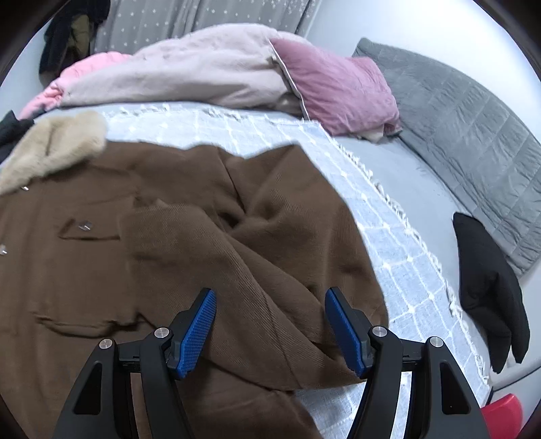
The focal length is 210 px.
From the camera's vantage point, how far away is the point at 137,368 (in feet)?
0.193

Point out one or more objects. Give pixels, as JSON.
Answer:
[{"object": "grey quilt", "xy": [456, 118]}]

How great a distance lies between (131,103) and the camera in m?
0.396

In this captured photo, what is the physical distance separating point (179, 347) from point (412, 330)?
0.839ft

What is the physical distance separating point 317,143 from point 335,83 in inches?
10.84

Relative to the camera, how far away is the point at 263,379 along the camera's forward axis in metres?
0.107

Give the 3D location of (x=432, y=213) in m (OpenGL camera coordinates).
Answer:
(0.467, 0.069, -0.472)

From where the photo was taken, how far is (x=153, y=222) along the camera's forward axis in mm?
131

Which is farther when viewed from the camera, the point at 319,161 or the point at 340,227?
the point at 319,161

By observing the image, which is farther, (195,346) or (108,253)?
(108,253)

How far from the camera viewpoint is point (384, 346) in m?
0.064

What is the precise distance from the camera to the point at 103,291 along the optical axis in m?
0.122

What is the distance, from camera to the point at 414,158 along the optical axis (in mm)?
794

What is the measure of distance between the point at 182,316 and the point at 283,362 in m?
0.063

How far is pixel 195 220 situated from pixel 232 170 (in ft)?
0.270

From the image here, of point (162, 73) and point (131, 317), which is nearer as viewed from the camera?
point (131, 317)

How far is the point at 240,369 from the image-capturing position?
109 mm

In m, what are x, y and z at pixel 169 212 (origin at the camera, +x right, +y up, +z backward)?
(-0.069, 0.017, -0.131)
